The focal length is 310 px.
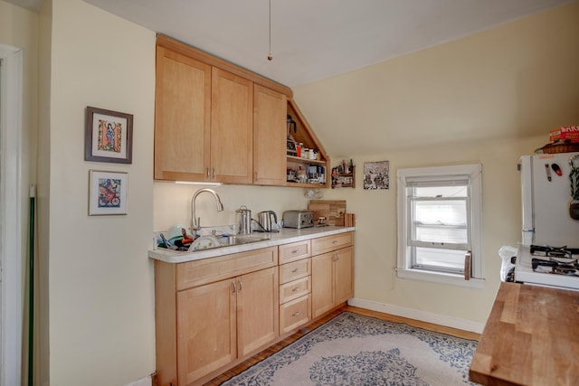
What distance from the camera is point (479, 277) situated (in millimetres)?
2939

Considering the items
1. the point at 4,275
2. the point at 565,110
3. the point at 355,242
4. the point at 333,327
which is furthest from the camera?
the point at 355,242

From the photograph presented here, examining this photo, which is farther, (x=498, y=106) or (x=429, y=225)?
(x=429, y=225)

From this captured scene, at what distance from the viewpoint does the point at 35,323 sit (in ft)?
6.25

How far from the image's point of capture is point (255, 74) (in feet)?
9.49

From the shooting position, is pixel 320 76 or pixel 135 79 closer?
pixel 135 79

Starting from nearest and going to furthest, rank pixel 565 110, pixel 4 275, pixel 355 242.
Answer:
pixel 4 275
pixel 565 110
pixel 355 242

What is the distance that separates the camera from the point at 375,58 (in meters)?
2.60

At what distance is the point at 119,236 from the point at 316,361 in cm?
173

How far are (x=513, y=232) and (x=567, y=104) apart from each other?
113 cm

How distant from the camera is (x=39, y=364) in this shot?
1864 millimetres

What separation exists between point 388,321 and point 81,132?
315cm

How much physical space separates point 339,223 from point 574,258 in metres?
2.27

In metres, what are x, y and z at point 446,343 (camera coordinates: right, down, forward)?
(1.39, 1.33, 2.72)

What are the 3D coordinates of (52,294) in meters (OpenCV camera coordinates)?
(-1.33, 0.57, 1.72)

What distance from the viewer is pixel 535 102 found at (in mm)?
2447

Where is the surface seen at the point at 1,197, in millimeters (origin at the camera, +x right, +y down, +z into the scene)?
(-1716, 27, 1830)

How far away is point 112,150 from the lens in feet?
6.43

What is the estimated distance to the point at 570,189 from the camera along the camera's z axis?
2.02 metres

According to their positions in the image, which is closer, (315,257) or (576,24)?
(576,24)

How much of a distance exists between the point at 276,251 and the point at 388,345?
1.27m

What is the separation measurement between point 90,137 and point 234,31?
3.91 ft

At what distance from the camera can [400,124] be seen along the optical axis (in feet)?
10.2
